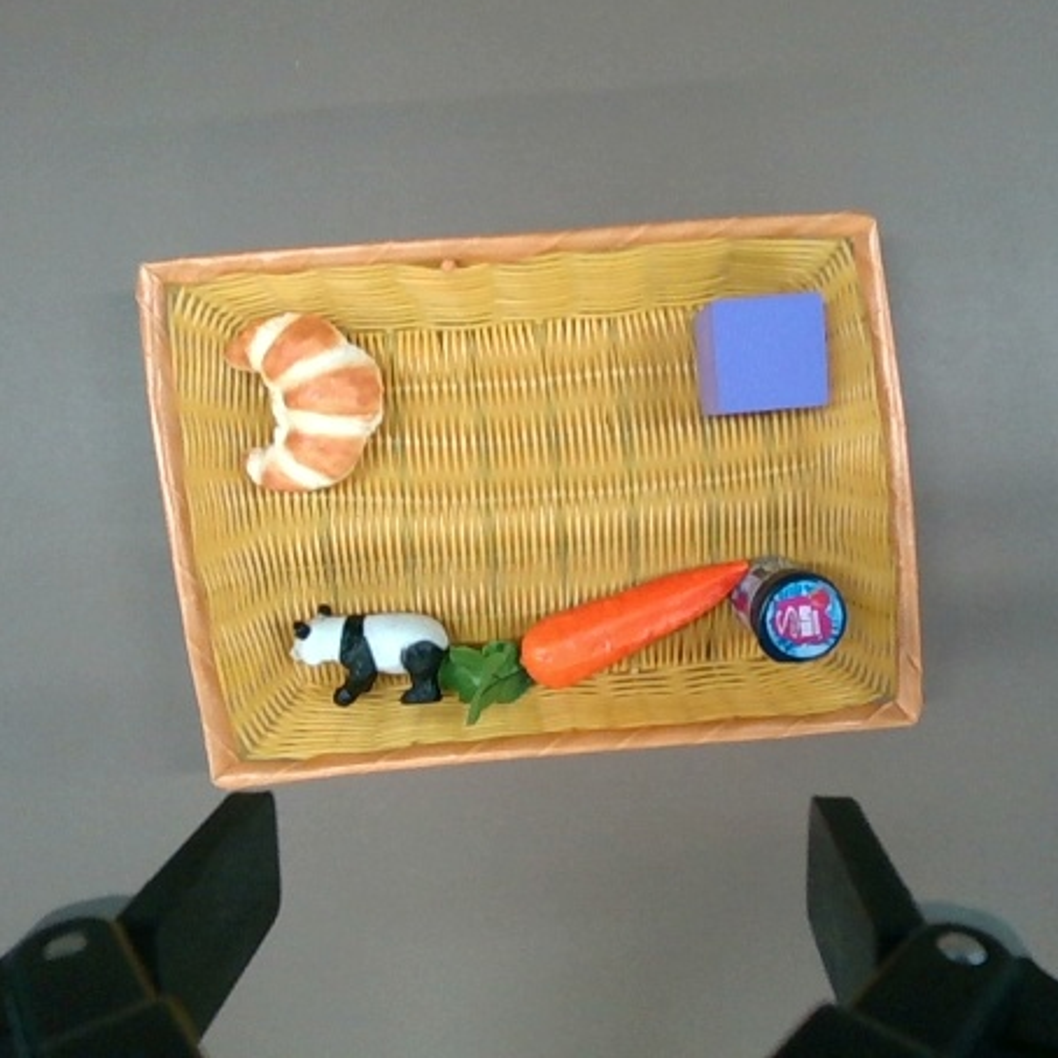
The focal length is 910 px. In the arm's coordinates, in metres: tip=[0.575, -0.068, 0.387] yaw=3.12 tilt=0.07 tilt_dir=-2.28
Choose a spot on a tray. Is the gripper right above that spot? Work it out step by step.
Tray: pixel (548, 469)
Spot straight below the gripper: (554, 593)
Gap right in the picture: about -0.002 m
Gap up in the picture: about 0.074 m
Picture right, in the arm's axes = (cos(yaw), sin(yaw)) = (cos(3.12), sin(3.12)) = (-1.000, 0.022)
Picture up, in the arm's axes = (-sin(yaw), cos(yaw)) = (-0.022, -1.000)
Move = gap right * picture right + gap up * picture up = -0.002 * (-1.000, 0.022) + 0.074 * (-0.022, -1.000) = (0.000, -0.074) m
Target = tip + move = (0.575, -0.068) + (0.000, -0.074) = (0.575, -0.142) m
Length of the move = sqrt(0.000^2 + (-0.074)^2) = 0.074 m
Lined up (within 0.02 m)? 0.074 >= 0.02, so no
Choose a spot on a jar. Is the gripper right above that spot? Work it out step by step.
Jar: pixel (786, 602)
Spot straight below the gripper: (554, 593)
Gap right in the picture: about 0.120 m
Gap up in the picture: about 0.002 m
Picture right, in the arm's axes = (cos(yaw), sin(yaw)) = (cos(3.12), sin(3.12)) = (-1.000, 0.022)
Picture up, in the arm's axes = (-sin(yaw), cos(yaw)) = (-0.022, -1.000)
Move = gap right * picture right + gap up * picture up = 0.120 * (-1.000, 0.022) + 0.002 * (-0.022, -1.000) = (-0.120, 0.001) m
Target = tip + move = (0.575, -0.068) + (-0.120, 0.001) = (0.455, -0.067) m
Length of the move = sqrt((-0.120)^2 + 0.001^2) = 0.120 m
Lined up (within 0.02 m)? 0.120 >= 0.02, so no
